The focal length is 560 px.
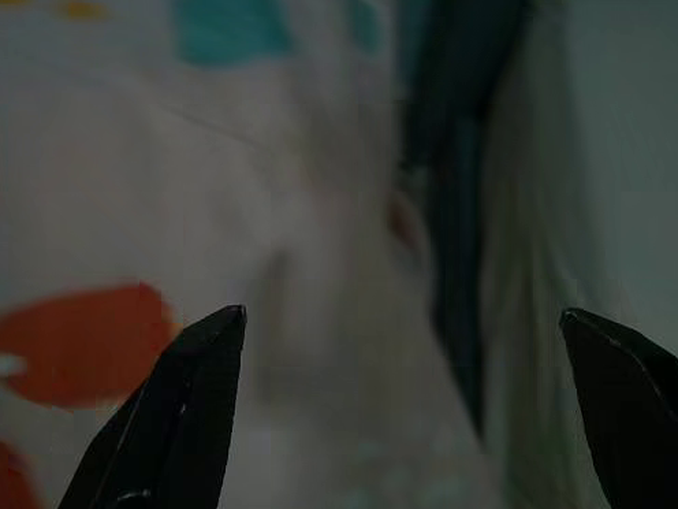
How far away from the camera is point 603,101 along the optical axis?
42.9 cm

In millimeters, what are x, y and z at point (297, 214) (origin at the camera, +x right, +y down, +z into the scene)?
(-17, -16, 224)

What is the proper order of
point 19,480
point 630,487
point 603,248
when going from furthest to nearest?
point 603,248 > point 19,480 > point 630,487

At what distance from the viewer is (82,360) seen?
19.8 cm

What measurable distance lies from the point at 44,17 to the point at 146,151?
8.7 cm

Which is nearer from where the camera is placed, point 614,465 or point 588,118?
point 614,465

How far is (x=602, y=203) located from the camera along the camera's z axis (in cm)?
38.9

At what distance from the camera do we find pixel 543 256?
40.7 centimetres

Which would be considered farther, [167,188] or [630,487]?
[167,188]

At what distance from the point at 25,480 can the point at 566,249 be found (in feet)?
1.11

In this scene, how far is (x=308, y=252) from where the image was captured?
0.22 m

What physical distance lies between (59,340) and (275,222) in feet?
0.29

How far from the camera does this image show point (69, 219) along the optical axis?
0.690 feet

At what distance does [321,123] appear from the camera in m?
0.25

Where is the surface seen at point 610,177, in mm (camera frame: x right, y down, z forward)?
(199, -56, 398)

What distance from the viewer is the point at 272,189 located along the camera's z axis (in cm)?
22.5

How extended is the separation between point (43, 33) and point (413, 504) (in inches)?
10.34

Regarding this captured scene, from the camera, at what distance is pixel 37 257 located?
0.673ft

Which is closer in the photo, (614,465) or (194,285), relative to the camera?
(614,465)

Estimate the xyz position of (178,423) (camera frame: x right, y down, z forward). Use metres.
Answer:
(-0.022, 0.023, 0.076)

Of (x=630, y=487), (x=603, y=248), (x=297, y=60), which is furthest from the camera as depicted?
(x=603, y=248)

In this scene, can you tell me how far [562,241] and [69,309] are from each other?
31.9 cm

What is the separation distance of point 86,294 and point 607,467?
0.18m
